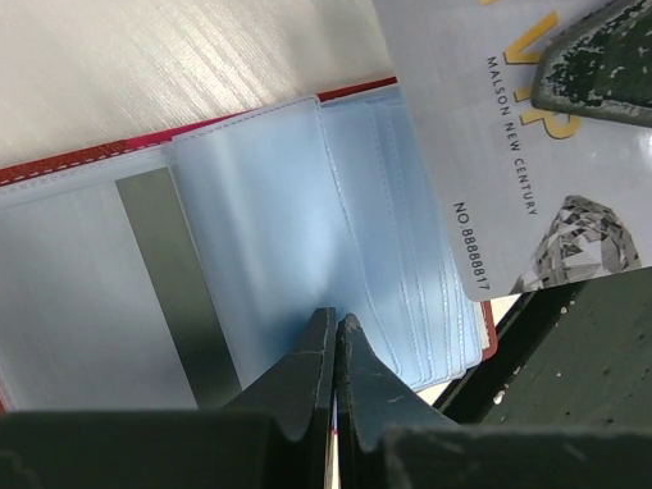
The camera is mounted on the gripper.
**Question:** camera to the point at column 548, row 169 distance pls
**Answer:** 11.4 centimeters

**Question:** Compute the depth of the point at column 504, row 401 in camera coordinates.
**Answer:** 19.5 centimeters

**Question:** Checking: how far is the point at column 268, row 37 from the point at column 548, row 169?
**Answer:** 8.1 centimeters

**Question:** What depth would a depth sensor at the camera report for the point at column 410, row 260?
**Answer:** 15.5 centimeters

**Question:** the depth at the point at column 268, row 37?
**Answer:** 13.9 centimeters

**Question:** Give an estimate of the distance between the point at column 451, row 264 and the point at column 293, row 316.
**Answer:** 5.6 centimeters

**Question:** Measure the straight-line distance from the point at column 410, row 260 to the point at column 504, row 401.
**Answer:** 8.3 centimeters

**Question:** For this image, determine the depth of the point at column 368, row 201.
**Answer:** 14.7 centimeters

